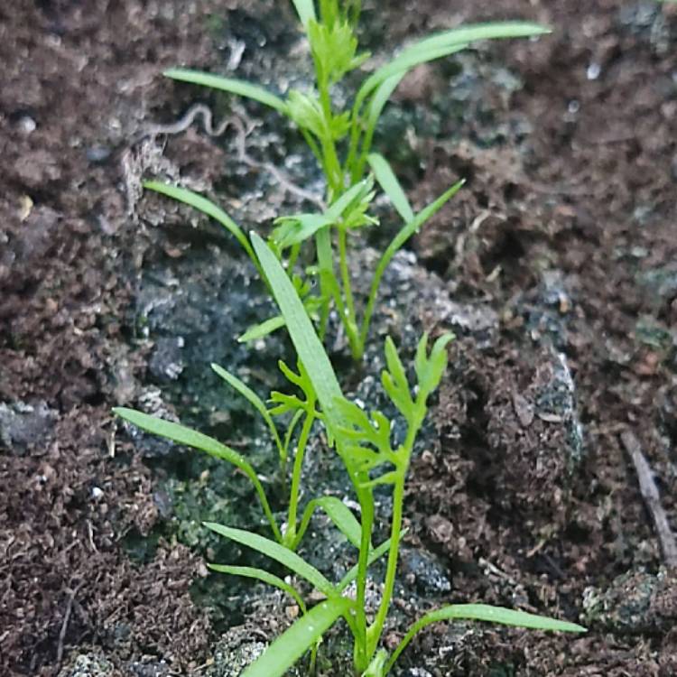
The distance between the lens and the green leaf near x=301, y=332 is 16.5 cm.
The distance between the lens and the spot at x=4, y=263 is 20.3 cm.
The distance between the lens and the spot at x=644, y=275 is 22.2 cm.
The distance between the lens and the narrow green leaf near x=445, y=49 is 19.7 cm.
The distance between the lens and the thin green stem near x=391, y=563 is 16.3 cm.
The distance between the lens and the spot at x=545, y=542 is 19.4 cm.
